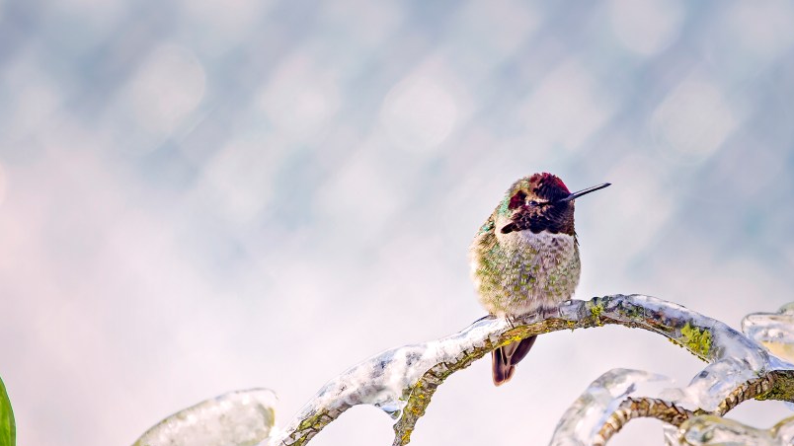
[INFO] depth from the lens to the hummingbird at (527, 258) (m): 0.39
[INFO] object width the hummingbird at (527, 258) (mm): 42
